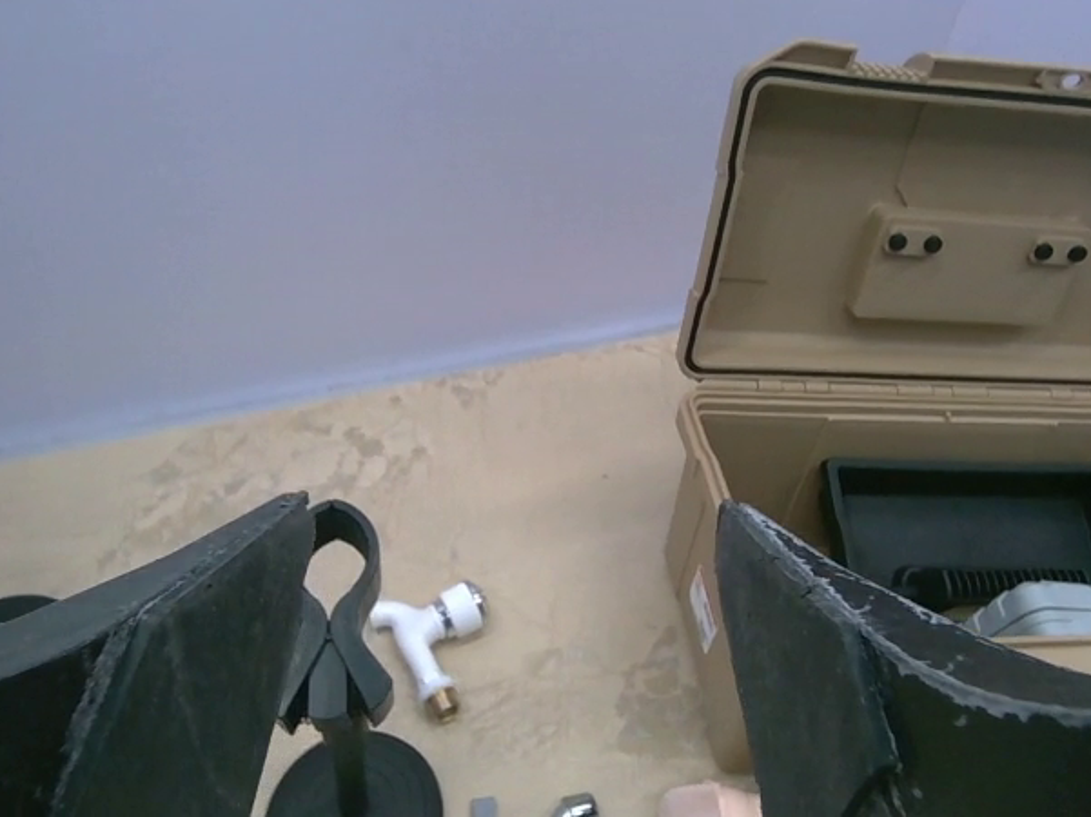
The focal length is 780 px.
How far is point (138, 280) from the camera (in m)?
0.68
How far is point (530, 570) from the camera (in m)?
0.66
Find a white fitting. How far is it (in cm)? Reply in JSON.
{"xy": [451, 618], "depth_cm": 58.2}
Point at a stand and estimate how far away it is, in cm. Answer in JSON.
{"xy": [360, 776], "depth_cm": 44.7}
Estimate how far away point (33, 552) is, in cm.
61.6
